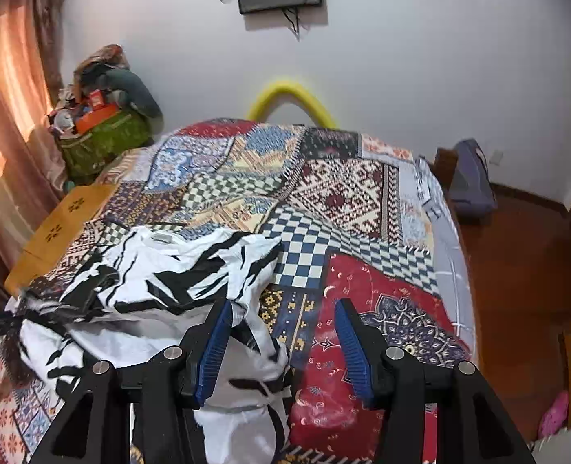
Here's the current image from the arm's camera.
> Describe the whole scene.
A bed with a patchwork-patterned cover stands against a pale wall, with a crumpled black-and-white cloth lying on its left side. A pile of assorted things sits near a curtain at the left, and a reddish-brown floor shows at the right. Dark gripper jaws with blue pads reach in from the bottom.
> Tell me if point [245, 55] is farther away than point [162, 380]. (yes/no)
Yes
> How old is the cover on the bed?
The photo can't show how old it is.
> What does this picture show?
It shows a bed with a colourful patchwork-patterned cover and a rumpled black-and-white cloth on it, seen from above a gripper's dark jaws.
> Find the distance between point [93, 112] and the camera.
Roughly 1.043 meters
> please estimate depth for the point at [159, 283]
Roughly 0.266 meters
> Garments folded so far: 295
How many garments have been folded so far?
295 garments
